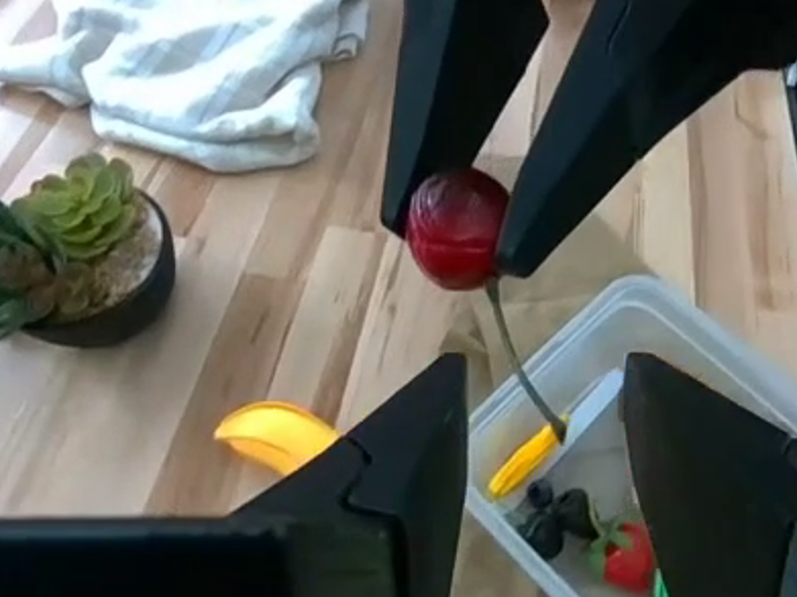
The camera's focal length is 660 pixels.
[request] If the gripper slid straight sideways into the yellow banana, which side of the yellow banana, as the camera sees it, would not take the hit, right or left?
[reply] left
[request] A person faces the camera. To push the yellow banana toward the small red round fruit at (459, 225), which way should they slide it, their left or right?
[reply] left
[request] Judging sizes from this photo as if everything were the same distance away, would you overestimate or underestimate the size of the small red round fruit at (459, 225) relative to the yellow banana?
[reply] overestimate
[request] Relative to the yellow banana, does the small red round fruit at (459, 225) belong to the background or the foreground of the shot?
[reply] the foreground
